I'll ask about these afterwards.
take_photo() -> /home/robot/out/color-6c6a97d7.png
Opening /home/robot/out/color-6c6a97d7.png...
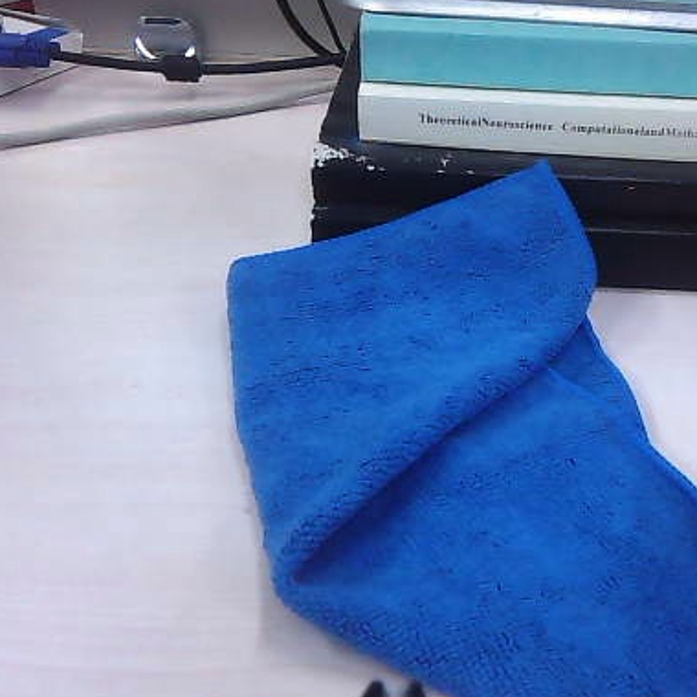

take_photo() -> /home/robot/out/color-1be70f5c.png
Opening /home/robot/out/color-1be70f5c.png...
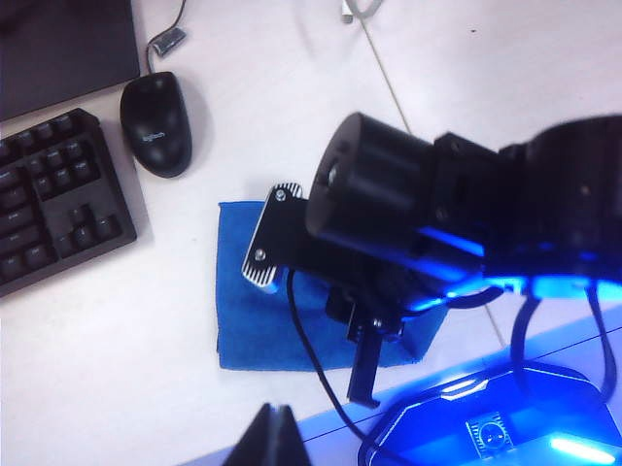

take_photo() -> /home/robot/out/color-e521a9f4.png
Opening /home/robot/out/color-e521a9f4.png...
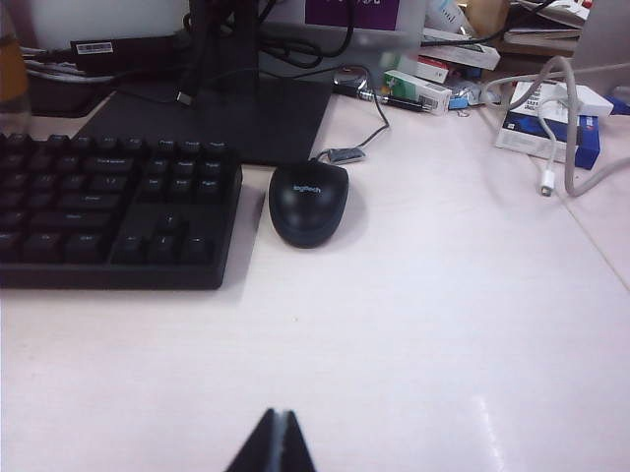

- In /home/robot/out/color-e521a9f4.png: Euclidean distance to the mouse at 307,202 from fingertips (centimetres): 23.5
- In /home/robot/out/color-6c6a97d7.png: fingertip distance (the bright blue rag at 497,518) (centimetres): 16.3
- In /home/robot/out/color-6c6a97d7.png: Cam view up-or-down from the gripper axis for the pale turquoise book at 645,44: up
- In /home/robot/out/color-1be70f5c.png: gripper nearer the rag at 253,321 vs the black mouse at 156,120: rag
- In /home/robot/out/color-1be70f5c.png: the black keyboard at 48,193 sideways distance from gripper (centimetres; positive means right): -24.2
